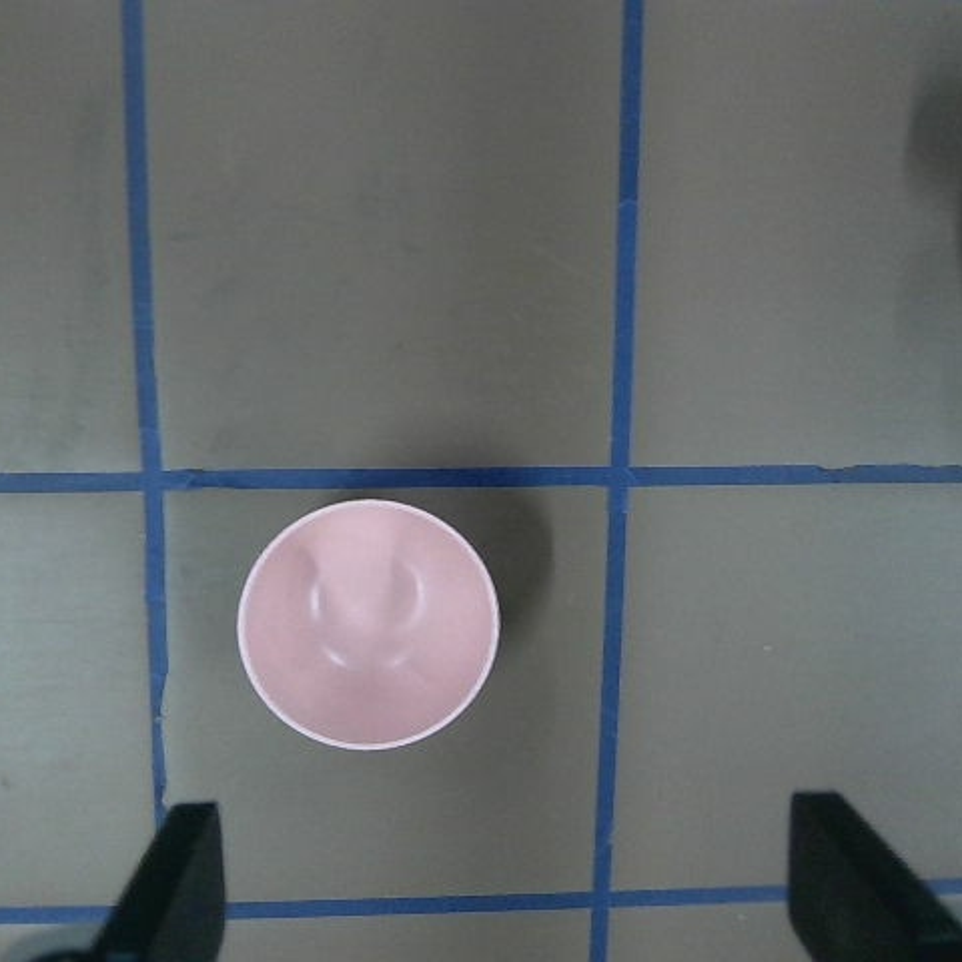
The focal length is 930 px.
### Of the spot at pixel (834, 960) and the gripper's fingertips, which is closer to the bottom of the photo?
The spot at pixel (834, 960)

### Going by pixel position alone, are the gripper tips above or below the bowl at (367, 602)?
Below

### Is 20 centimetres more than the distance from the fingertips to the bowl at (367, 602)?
No

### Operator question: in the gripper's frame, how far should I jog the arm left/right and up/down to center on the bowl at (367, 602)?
4.7 centimetres left, then 3.6 centimetres down

